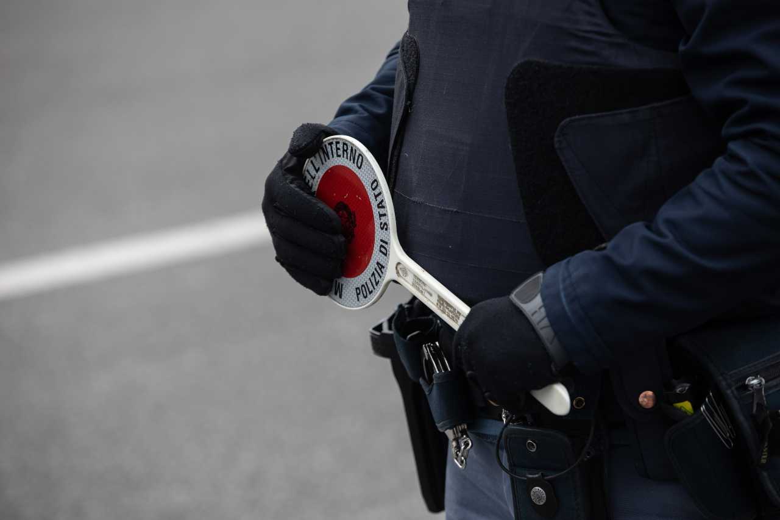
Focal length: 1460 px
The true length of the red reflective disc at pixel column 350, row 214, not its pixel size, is 10 centimetres.
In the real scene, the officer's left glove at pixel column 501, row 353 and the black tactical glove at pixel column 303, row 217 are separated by 25 centimetres, point to point.
